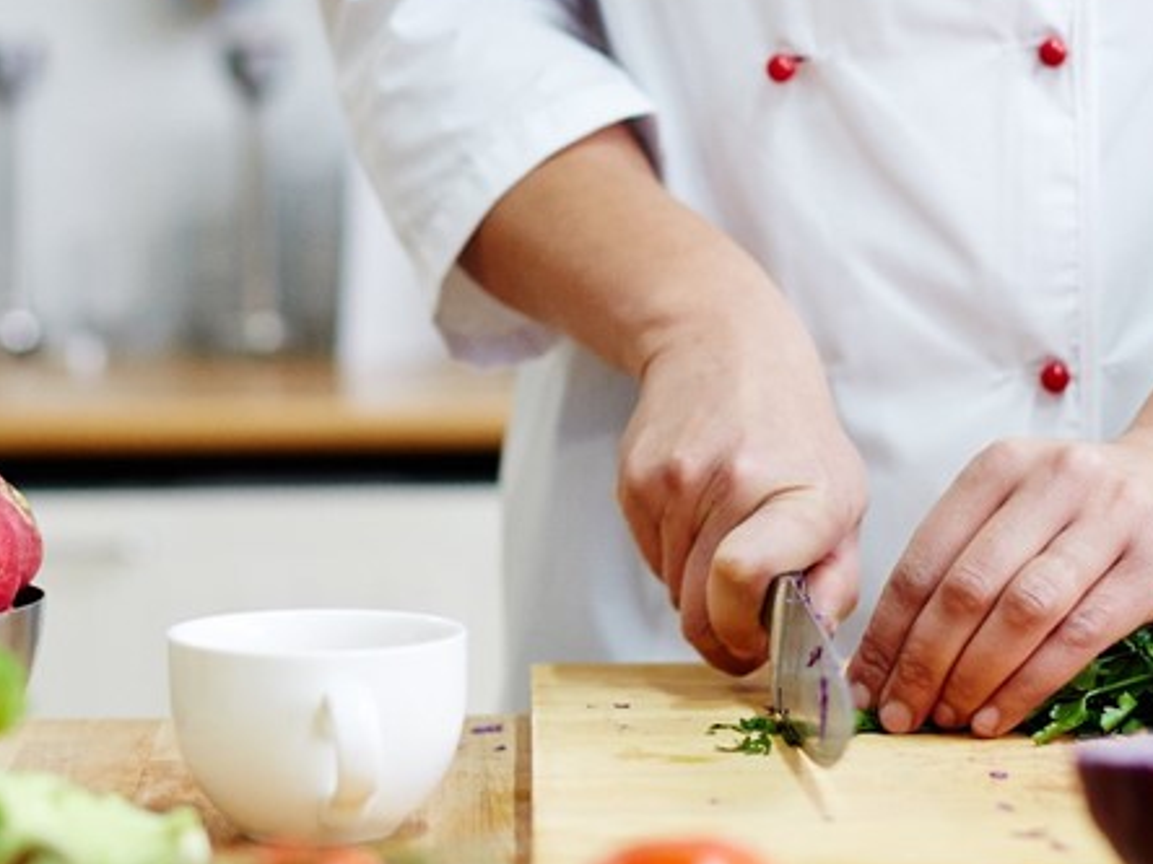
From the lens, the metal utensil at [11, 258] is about 276.8 centimeters away.
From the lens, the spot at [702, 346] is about 145.6 centimeters away.
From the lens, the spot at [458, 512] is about 230.8 centimeters away.
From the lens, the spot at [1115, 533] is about 134.0 centimeters away.
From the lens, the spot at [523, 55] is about 157.3 centimeters away.
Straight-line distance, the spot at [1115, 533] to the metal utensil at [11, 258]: 153.4 centimeters.
